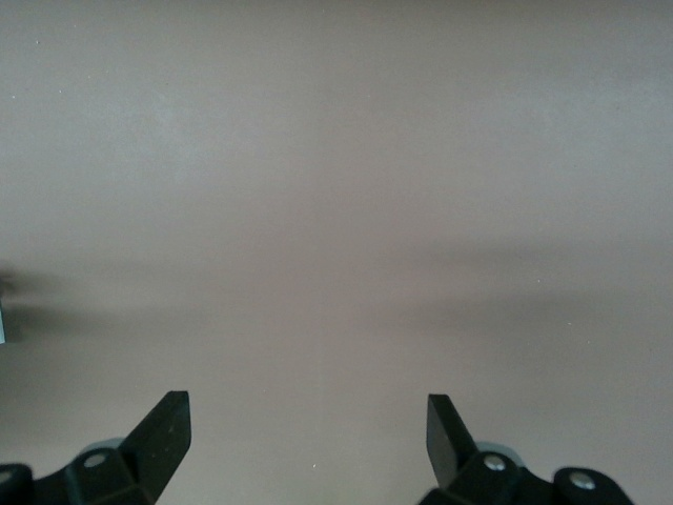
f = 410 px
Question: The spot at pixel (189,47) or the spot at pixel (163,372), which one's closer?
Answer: The spot at pixel (189,47).

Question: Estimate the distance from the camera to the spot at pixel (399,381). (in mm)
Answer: About 586 mm.

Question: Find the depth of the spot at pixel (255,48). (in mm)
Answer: About 501 mm.

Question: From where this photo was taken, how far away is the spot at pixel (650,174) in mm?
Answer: About 526 mm.

